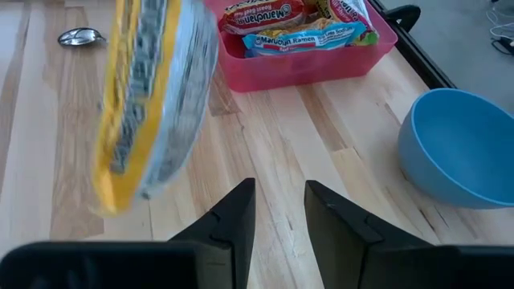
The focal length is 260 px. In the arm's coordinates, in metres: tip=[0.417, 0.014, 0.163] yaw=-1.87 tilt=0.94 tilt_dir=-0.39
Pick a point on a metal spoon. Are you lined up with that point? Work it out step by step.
Metal spoon: at (79, 36)
Going straight down, the gripper lands at: (245, 262)
Error right in the image ≈ -0.245 m
Error up in the image ≈ 0.285 m
Image right, in the arm's axes = (cos(yaw), sin(yaw)) = (cos(-1.87), sin(-1.87)) = (-0.295, -0.956)
Image up, in the arm's axes = (-sin(yaw), cos(yaw)) = (0.956, -0.295)
Move = error right × image right + error up × image up = -0.245 × (-0.295, -0.956) + 0.285 × (0.956, -0.295) = (0.345, 0.150) m
Goal = tip + move = (0.417, 0.014) + (0.345, 0.150) = (0.762, 0.164) m
Length of the move = √(0.345² + 0.150²) = 0.376 m
Lined up (within 0.02 m)? 0.376 ≥ 0.02, so no
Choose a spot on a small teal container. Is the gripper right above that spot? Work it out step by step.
Small teal container: at (455, 137)
Going straight down, the gripper lands at: (245, 262)
Error right in the image ≈ 0.274 m
Error up in the image ≈ 0.153 m
Image right, in the arm's axes = (cos(yaw), sin(yaw)) = (cos(-1.87), sin(-1.87)) = (-0.295, -0.956)
Image up, in the arm's axes = (-sin(yaw), cos(yaw)) = (0.956, -0.295)
Move = error right × image right + error up × image up = 0.274 × (-0.295, -0.956) + 0.153 × (0.956, -0.295) = (0.065, -0.307) m
Goal = tip + move = (0.417, 0.014) + (0.065, -0.307) = (0.482, -0.293) m
Length of the move = √(0.065² + (-0.307)²) = 0.314 m
Lined up (within 0.02 m)? 0.314 ≥ 0.02, so no
